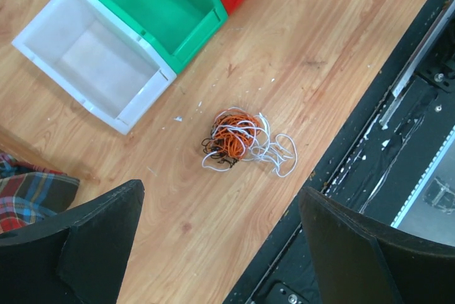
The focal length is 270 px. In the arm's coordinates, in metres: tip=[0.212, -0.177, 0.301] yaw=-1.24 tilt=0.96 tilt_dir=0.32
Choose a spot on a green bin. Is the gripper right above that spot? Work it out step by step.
Green bin: at (176, 23)
Where the gripper would land: (220, 181)
Gap right in the image ≈ -0.075 m
Gap up in the image ≈ 0.254 m
Image right, in the arm's axes = (cos(yaw), sin(yaw)) = (cos(-1.24), sin(-1.24)) = (0.325, -0.946)
Image up, in the arm's axes = (-sin(yaw), cos(yaw)) = (0.946, 0.325)
Move = gap right × image right + gap up × image up = -0.075 × (0.325, -0.946) + 0.254 × (0.946, 0.325) = (0.216, 0.153) m
Target = tip + move = (0.212, -0.177) + (0.216, 0.153) = (0.428, -0.024) m
Distance to move = √(0.216² + 0.153²) = 0.265 m
Lined up (within 0.02 m)? 0.265 ≥ 0.02, so no
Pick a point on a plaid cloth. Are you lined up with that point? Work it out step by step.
Plaid cloth: at (7, 192)
Where the gripper would land: (220, 181)
Gap right in the image ≈ -0.246 m
Gap up in the image ≈ -0.017 m
Image right, in the arm's axes = (cos(yaw), sin(yaw)) = (cos(-1.24), sin(-1.24)) = (0.325, -0.946)
Image up, in the arm's axes = (-sin(yaw), cos(yaw)) = (0.946, 0.325)
Move = gap right × image right + gap up × image up = -0.246 × (0.325, -0.946) + (-0.017) × (0.946, 0.325) = (-0.096, 0.227) m
Target = tip + move = (0.212, -0.177) + (-0.096, 0.227) = (0.116, 0.050) m
Distance to move = √((-0.096)² + 0.227²) = 0.246 m
Lined up (within 0.02 m)? 0.246 ≥ 0.02, so no
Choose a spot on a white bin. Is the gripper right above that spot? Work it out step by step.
White bin: at (83, 47)
Where the gripper would land: (220, 181)
Gap right in the image ≈ -0.224 m
Gap up in the image ≈ 0.210 m
Image right, in the arm's axes = (cos(yaw), sin(yaw)) = (cos(-1.24), sin(-1.24)) = (0.325, -0.946)
Image up, in the arm's axes = (-sin(yaw), cos(yaw)) = (0.946, 0.325)
Move = gap right × image right + gap up × image up = -0.224 × (0.325, -0.946) + 0.210 × (0.946, 0.325) = (0.126, 0.280) m
Target = tip + move = (0.212, -0.177) + (0.126, 0.280) = (0.338, 0.103) m
Distance to move = √(0.126² + 0.280²) = 0.307 m
Lined up (within 0.02 m)? 0.307 ≥ 0.02, so no
